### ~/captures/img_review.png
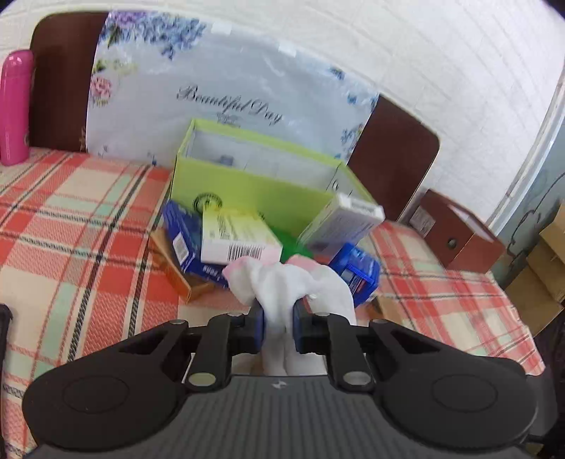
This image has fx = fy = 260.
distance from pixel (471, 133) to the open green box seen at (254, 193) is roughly 59.7 cm
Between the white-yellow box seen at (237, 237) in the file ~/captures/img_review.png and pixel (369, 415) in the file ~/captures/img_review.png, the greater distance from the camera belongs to the white-yellow box seen at (237, 237) in the file ~/captures/img_review.png.
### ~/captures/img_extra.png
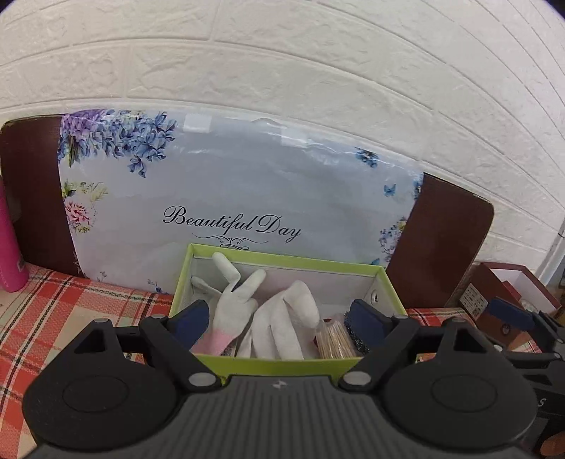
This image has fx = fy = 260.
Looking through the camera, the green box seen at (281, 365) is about 21.7 cm away.
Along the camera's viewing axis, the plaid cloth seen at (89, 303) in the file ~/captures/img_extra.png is 29.8 cm out.
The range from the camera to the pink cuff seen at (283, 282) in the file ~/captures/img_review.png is 13.5 cm.
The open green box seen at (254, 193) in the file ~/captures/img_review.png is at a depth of 30.3 cm.
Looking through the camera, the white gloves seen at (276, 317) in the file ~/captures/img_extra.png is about 27.8 cm away.
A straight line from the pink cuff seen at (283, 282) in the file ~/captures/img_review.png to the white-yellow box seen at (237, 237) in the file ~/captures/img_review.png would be 8.9 cm long.
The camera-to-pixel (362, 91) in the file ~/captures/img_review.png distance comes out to 38.8 cm.
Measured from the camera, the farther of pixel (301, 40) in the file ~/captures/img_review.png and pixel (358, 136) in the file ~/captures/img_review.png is pixel (358, 136) in the file ~/captures/img_review.png.
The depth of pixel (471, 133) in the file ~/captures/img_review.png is 49.5 cm.
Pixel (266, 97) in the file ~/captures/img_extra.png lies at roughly 26.4 cm from the camera.
